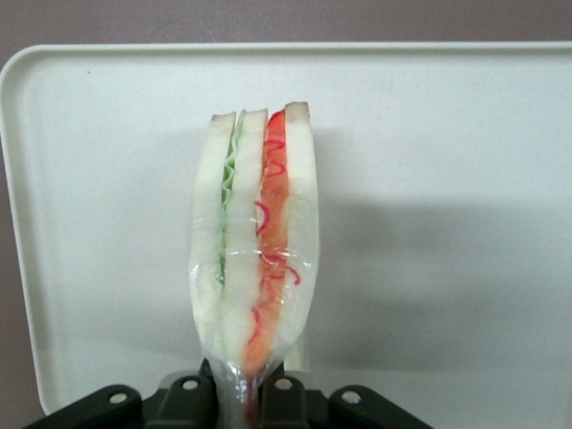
1. Does the camera see the sandwich at column 256, row 243 at a greater distance than the tray at column 463, row 176?
(A) No (B) Yes
A
2. distance camera the spot at column 546, row 134
(A) 0.23 m (B) 0.48 m
A
3. Say which is nearer to the lens: the spot at column 384, row 17 or the spot at column 324, row 357.
(A) the spot at column 324, row 357 (B) the spot at column 384, row 17
B
4. What's the camera depth reading for the spot at column 12, row 144?
(A) 0.44 m (B) 0.76 m (C) 0.25 m (D) 0.14 m
C
5. Tell me the distance from the camera to the spot at column 13, row 115.
(A) 0.49 m (B) 0.25 m (C) 0.06 m (D) 0.12 m
B
